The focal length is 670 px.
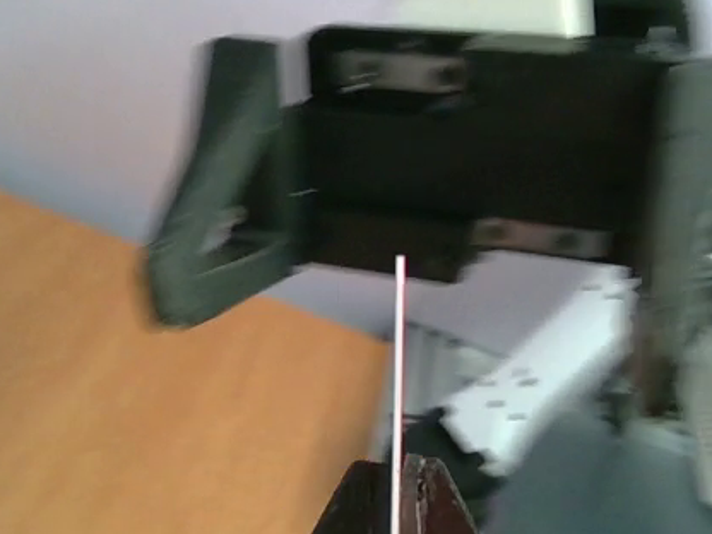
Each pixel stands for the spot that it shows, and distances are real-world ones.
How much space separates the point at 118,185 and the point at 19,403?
0.298m

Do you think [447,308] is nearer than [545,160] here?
No

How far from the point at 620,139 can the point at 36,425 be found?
1.821 ft

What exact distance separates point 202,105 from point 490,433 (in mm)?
397

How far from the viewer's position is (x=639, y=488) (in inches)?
29.30

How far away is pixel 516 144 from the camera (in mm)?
170

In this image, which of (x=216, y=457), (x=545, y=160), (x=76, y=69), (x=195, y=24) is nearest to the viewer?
(x=545, y=160)

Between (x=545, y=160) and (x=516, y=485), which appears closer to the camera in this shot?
(x=545, y=160)

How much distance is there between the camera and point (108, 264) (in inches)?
29.92

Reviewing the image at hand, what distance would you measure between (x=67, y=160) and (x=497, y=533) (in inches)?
24.49

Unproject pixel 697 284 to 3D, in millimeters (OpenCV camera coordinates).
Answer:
(57, 3, 109)

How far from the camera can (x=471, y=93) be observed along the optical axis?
0.544 feet

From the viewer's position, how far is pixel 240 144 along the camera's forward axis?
0.487 feet

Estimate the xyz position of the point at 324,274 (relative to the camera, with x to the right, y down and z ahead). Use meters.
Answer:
(-0.037, 0.009, 0.816)

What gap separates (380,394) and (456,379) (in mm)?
109

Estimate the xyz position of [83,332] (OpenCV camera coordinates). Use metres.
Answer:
(-0.267, 0.064, 0.669)

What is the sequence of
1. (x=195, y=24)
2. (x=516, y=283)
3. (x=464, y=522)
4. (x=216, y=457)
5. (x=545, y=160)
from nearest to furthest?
(x=464, y=522) → (x=545, y=160) → (x=216, y=457) → (x=195, y=24) → (x=516, y=283)

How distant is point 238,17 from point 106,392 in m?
0.384

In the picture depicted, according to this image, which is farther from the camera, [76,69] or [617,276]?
[76,69]

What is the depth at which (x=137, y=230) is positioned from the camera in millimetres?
821

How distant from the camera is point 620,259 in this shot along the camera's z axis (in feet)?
0.601

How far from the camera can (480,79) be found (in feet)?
0.534

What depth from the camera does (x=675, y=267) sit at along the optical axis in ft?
0.358
